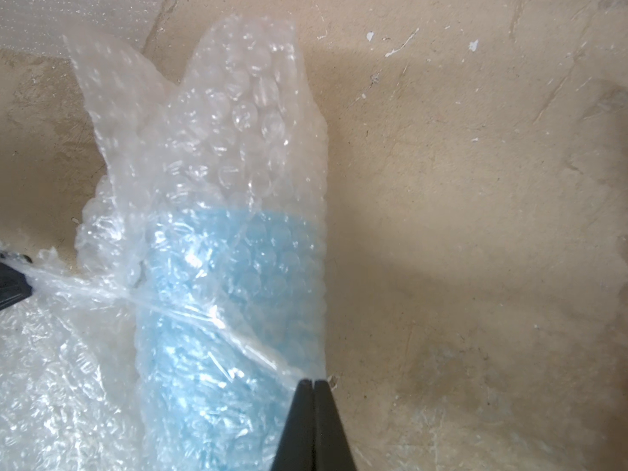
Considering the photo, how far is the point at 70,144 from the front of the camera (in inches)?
9.76

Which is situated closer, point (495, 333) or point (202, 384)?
point (202, 384)

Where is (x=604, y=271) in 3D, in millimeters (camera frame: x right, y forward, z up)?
(152, 153, -18)

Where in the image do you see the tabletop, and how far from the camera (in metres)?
(479, 155), 0.179 metres

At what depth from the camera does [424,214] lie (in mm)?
178

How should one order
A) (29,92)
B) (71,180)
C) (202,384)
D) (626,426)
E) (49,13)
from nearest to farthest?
(202,384)
(626,426)
(71,180)
(29,92)
(49,13)

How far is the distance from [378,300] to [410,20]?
189mm

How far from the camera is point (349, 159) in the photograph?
7.67 inches

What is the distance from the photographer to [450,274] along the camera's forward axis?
0.549ft

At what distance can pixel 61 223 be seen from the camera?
0.231m

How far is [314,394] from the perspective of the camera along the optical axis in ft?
0.282

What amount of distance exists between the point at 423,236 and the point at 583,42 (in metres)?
0.155

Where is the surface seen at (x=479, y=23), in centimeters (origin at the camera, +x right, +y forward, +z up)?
(11.5, 20.0, 13.7)

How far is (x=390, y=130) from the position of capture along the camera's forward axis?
0.638ft

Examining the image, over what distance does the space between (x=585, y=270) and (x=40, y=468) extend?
29.9 cm

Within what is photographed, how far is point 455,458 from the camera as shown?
14.8 centimetres

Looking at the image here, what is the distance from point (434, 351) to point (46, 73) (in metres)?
0.402

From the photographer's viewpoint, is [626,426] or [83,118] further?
[83,118]
